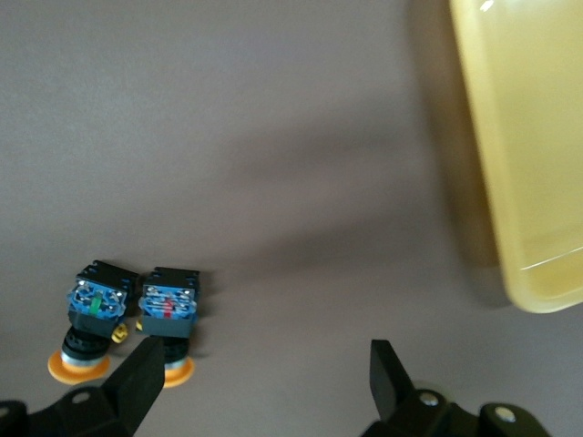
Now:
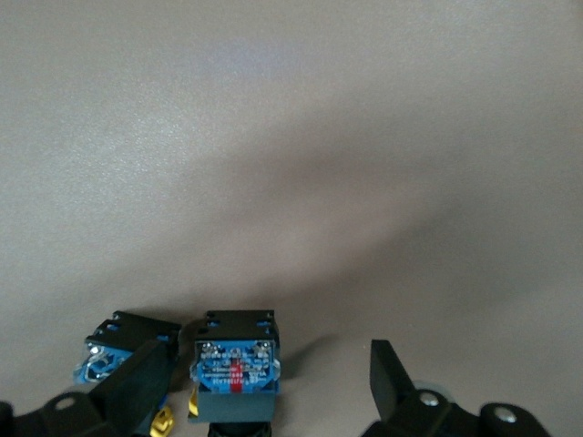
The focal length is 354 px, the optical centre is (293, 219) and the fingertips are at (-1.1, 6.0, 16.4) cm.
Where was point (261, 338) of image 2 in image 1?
[186, 287]
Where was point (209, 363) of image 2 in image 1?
[151, 299]
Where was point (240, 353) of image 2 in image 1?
[171, 295]
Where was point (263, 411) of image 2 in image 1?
[183, 331]
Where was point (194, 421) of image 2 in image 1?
[139, 333]
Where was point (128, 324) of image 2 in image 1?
[104, 269]
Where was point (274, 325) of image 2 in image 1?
[197, 280]
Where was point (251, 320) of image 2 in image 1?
[182, 276]
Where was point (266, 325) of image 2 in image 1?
[191, 280]
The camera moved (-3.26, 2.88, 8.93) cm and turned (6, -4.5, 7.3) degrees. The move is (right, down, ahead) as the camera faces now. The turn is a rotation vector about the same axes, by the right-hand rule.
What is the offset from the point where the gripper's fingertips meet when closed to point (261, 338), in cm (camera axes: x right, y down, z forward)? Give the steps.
Same point in image 1: (186, 287)
Lens distortion: small
Without the rotation = (186, 287) rotated by (-6, 4.5, -7.3) degrees = (225, 336)
Parallax in x = 225 - 261 = -36 px
Pixels from centre = 225 - 293 = -68 px
Depth = (focal length * move right - pixels from centre * move ahead) / parallax = (354 * (-3.26) - (-68) * 8.93) / (-36) = (-1154.04 - (-607.24)) / (-36) = -546.8 / (-36) = 15.2 cm
Right of the camera = (x - centre x) * depth / focal length = (261 - 293) * 15.2 / 354 = -1.4 cm
Down from the camera = (y - centre y) * depth / focal length = (338 - 219) * 15.2 / 354 = 5.1 cm
From the fingertips = (right, down, depth) - fingertips = (-1.4, 5.1, 15.2) - (-1.1, 6.0, 16.4) = (-0.3, -0.9, -1.2) cm
Between the fingers? maybe
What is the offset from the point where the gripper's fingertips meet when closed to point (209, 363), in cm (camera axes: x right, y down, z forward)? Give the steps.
Same point in image 1: (151, 299)
Lens distortion: small
Without the rotation = (151, 299) rotated by (-6, 4.5, -7.3) degrees = (192, 352)
Parallax in x = 192 - 209 = -17 px
Pixels from centre = 192 - 293 = -101 px
Depth = (focal length * move right - pixels from centre * move ahead) / parallax = (354 * (-3.26) - (-101) * 8.93) / (-17) = (-1154.04 - (-901.93)) / (-17) = -252.11 / (-17) = 14.8 cm
Right of the camera = (x - centre x) * depth / focal length = (209 - 293) * 14.8 / 354 = -3.5 cm
Down from the camera = (y - centre y) * depth / focal length = (363 - 219) * 14.8 / 354 = 6.0 cm
From the fingertips = (right, down, depth) - fingertips = (-3.5, 6.0, 14.8) - (-1.1, 6.0, 16.4) = (-2.4, 0.0, -1.6) cm
Between the fingers? maybe
